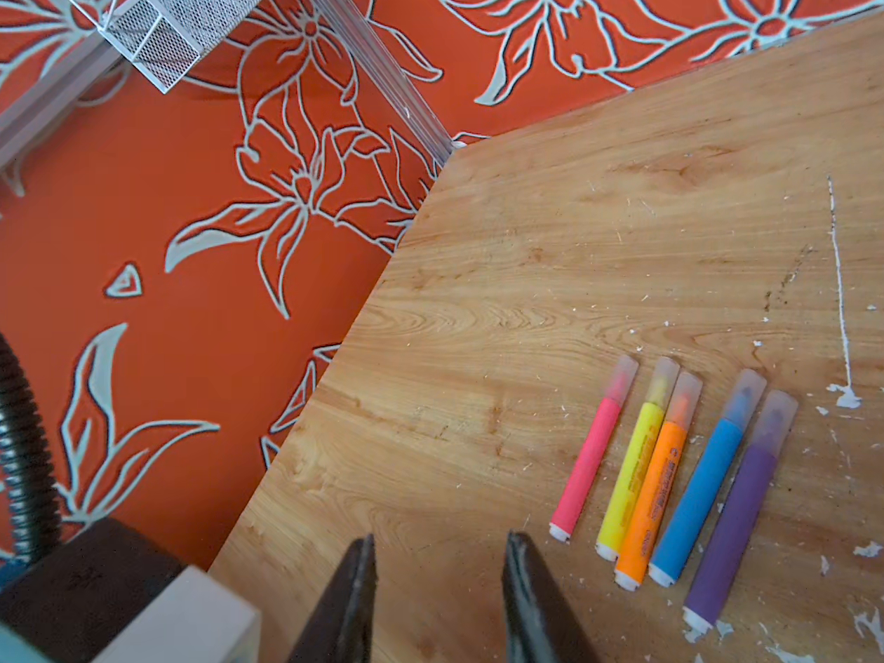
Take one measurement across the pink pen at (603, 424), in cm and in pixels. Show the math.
True span: about 13.3 cm
Opposite edges: (556, 538), (632, 358)
Apparent span = sqrt((632 - 556)^2 + (538 - 358)^2) = 195 px
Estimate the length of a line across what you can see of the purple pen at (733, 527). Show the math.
True span: about 13.4 cm
Opposite edges: (695, 628), (786, 393)
Apparent span = sqrt((786 - 695)^2 + (628 - 393)^2) = 252 px
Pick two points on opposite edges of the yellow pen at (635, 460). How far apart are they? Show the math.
True span: about 13.4 cm
Opposite edges: (604, 558), (669, 358)
Apparent span = sqrt((669 - 604)^2 + (558 - 358)^2) = 210 px
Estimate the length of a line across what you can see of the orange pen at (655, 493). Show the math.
True span: about 13.5 cm
Opposite edges: (625, 589), (694, 375)
Apparent span = sqrt((694 - 625)^2 + (589 - 375)^2) = 225 px
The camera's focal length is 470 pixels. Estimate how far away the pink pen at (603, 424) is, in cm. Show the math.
Distance = focal length * true span / apparent span = 470 * 13.3 / 195 = 32.1 cm
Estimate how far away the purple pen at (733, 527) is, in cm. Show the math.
Distance = focal length * true span / apparent span = 470 * 13.4 / 252 = 25.0 cm
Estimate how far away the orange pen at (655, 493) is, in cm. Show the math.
Distance = focal length * true span / apparent span = 470 * 13.5 / 225 = 28.2 cm
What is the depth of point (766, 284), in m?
0.338
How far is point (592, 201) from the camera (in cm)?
51.4
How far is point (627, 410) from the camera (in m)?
0.350
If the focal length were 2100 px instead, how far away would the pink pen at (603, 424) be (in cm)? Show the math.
Distance = focal length * true span / apparent span = 2100 * 13.3 / 195 = 143.2 cm
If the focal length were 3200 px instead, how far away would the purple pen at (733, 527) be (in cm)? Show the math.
Distance = focal length * true span / apparent span = 3200 * 13.4 / 252 = 170.2 cm
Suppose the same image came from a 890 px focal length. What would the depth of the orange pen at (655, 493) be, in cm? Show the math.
Distance = focal length * true span / apparent span = 890 * 13.5 / 225 = 53.4 cm
